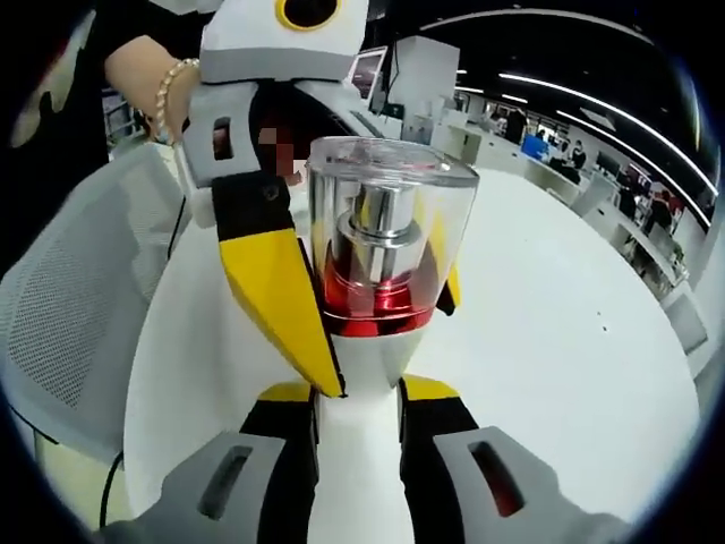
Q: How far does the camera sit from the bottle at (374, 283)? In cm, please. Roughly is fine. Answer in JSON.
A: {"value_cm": 7}
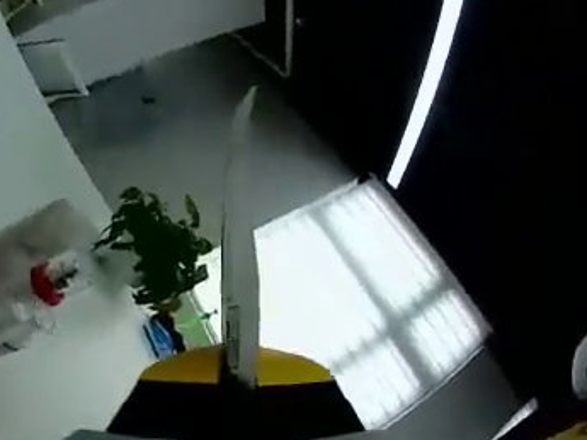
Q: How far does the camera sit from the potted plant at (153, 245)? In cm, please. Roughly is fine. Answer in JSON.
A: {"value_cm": 92}
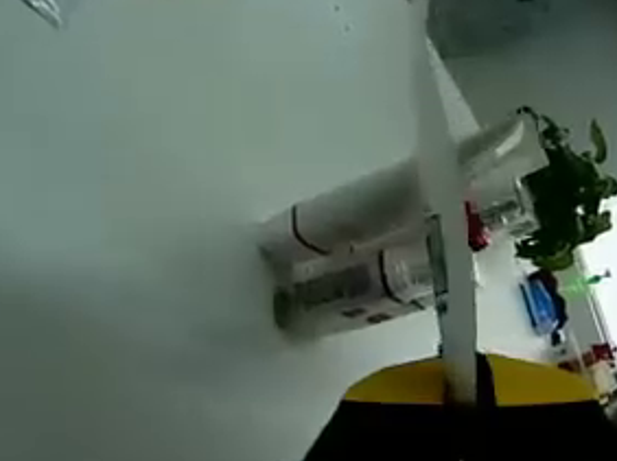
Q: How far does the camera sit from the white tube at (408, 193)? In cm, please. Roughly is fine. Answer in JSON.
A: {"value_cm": 25}
